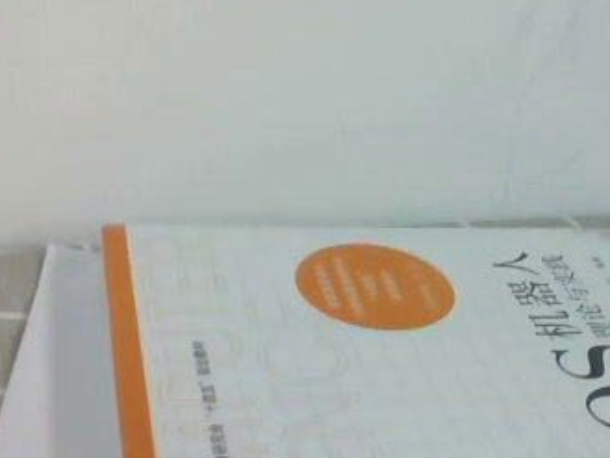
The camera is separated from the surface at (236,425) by 30 cm.
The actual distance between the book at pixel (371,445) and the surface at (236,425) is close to 4 cm.
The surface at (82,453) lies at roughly 30 cm from the camera.
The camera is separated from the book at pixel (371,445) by 30 cm.
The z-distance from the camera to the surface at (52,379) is 34 cm.
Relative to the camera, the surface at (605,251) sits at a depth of 41 cm.
